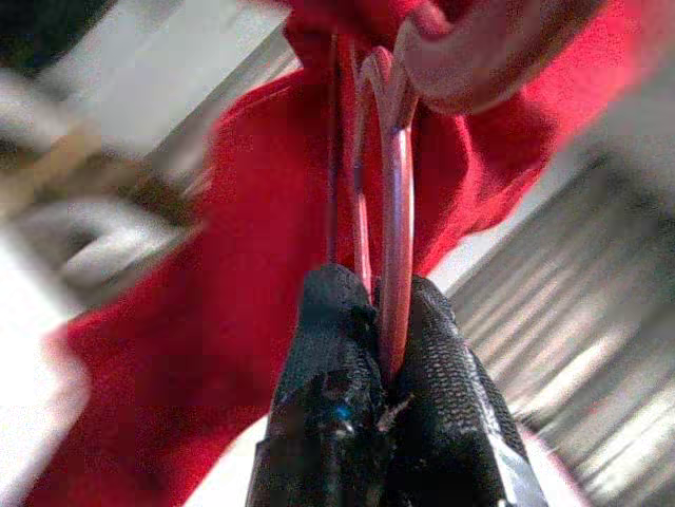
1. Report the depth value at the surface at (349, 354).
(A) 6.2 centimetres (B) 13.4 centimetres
(A) 6.2 centimetres
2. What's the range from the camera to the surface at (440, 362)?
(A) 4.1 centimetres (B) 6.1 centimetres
(B) 6.1 centimetres
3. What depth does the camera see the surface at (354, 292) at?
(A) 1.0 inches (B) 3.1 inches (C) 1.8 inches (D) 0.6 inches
(B) 3.1 inches
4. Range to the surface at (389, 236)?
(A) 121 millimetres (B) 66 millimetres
(B) 66 millimetres
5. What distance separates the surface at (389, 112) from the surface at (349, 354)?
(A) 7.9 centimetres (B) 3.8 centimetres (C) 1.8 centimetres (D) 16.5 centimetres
(B) 3.8 centimetres
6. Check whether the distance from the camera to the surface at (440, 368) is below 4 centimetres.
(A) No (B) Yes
(A) No
